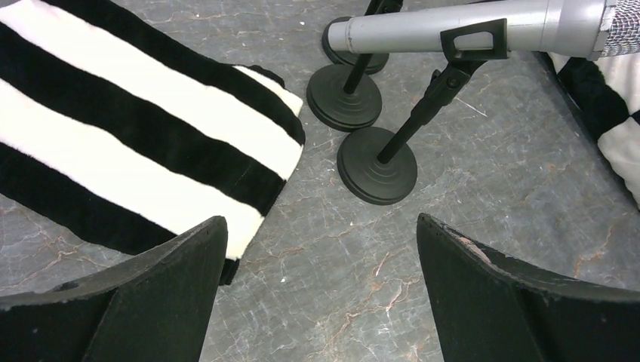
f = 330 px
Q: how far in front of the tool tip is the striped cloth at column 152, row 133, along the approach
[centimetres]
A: approx. 17.9cm
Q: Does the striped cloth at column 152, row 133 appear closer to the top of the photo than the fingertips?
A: yes
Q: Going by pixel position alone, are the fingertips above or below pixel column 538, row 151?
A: below
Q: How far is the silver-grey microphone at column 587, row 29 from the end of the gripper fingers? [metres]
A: approx. 0.207m
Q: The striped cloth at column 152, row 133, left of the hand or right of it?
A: left
